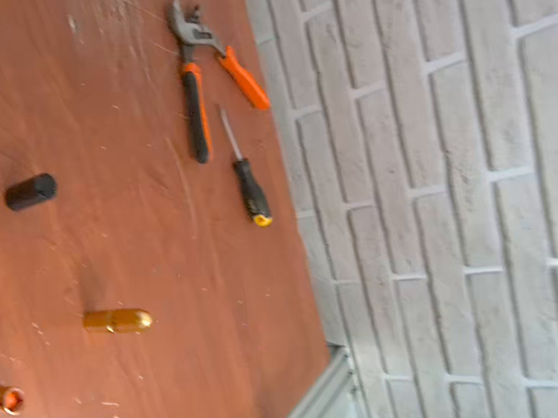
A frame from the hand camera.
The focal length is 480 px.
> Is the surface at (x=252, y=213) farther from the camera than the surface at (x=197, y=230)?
yes
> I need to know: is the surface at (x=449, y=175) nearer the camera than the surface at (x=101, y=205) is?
no
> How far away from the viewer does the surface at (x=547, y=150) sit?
68 centimetres, roughly.
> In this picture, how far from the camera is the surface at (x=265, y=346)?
It's roughly 66 centimetres from the lens.
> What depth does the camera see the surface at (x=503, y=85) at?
That's 68 centimetres.
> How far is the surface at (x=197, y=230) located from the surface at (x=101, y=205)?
My estimate is 15 centimetres.
